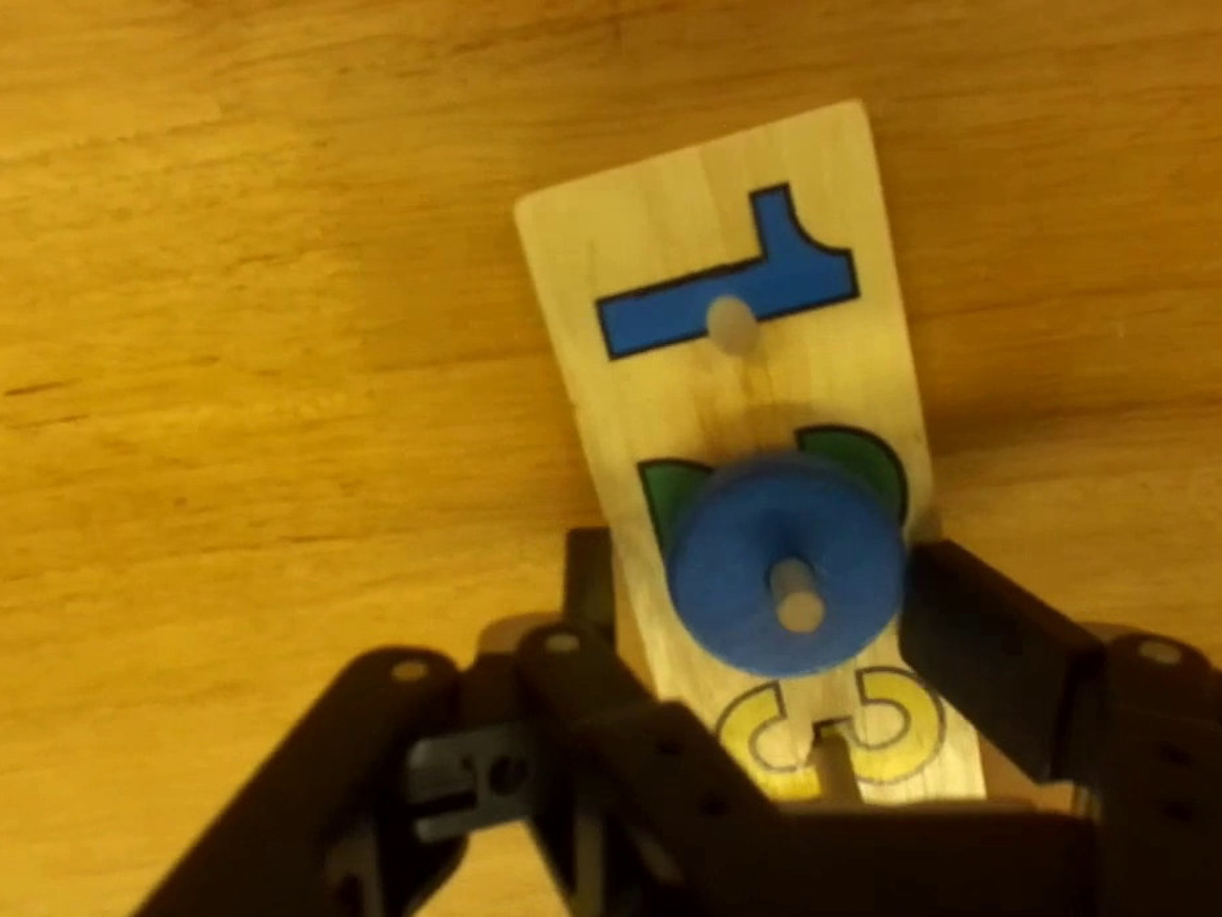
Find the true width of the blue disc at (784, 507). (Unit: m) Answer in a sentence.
A gripper closing on the blue disc at (784, 507) needs an opening of about 0.04 meters.

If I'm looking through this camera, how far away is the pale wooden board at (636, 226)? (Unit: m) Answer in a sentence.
Relative to the camera, the pale wooden board at (636, 226) sits at a depth of 0.15 meters.

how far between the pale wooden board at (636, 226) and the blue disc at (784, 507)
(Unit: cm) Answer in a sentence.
The real-world distance between the pale wooden board at (636, 226) and the blue disc at (784, 507) is approximately 5 centimeters.

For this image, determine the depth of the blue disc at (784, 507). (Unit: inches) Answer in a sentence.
The depth of the blue disc at (784, 507) is 6 inches.

